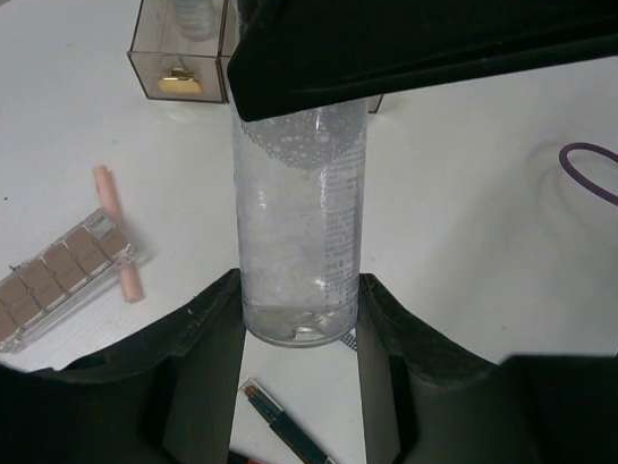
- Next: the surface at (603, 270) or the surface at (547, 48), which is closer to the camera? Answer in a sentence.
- Of the surface at (547, 48) and the surface at (603, 270), the one nearer the lens is the surface at (547, 48).
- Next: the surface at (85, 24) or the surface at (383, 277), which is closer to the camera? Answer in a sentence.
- Of the surface at (383, 277) and the surface at (85, 24), the one nearer the lens is the surface at (383, 277).
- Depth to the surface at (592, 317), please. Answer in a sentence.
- The distance from the camera to the surface at (592, 317) is 0.398 m.
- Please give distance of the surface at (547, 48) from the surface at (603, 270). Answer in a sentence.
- The real-world distance between the surface at (547, 48) and the surface at (603, 270) is approximately 0.429 m.
